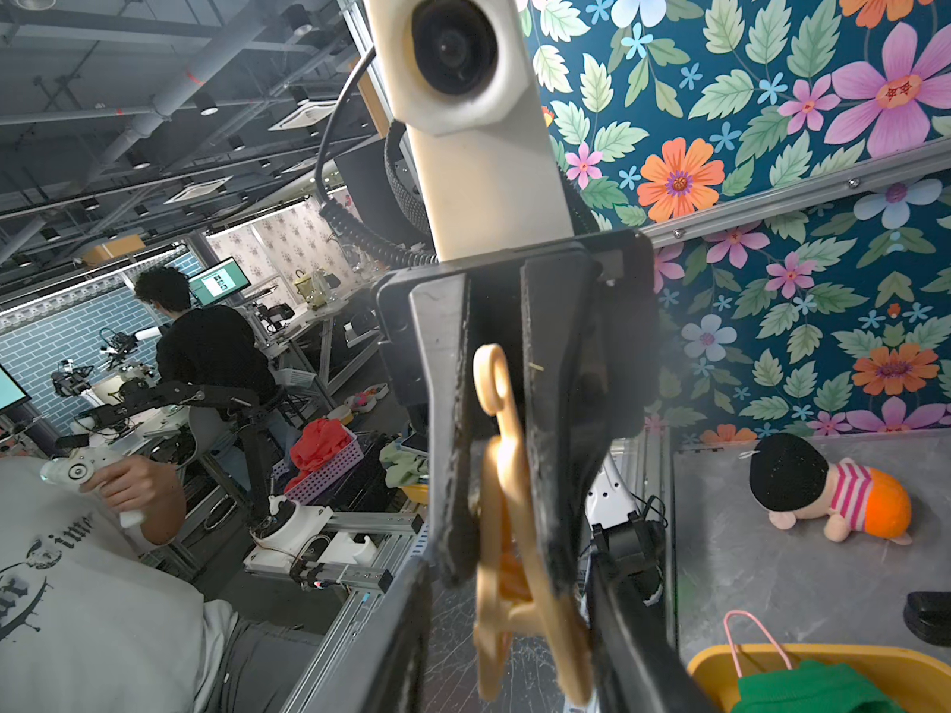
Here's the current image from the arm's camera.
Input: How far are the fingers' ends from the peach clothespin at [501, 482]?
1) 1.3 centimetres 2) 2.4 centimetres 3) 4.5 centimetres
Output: 2)
